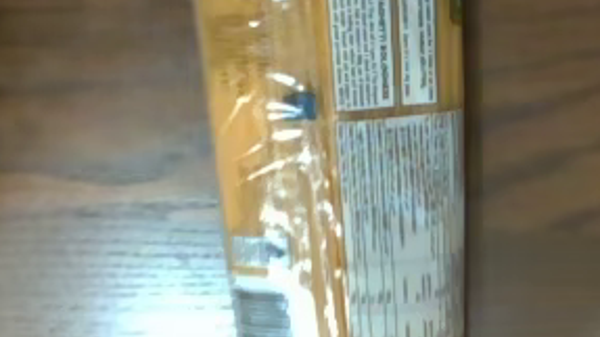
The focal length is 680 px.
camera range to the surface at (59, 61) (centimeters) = 26.0
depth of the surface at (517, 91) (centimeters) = 23.7
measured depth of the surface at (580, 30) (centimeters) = 22.9
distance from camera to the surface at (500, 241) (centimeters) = 25.0
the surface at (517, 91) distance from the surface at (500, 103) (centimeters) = 0.7
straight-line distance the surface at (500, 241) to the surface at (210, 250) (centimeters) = 11.2
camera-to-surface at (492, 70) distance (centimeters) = 23.7
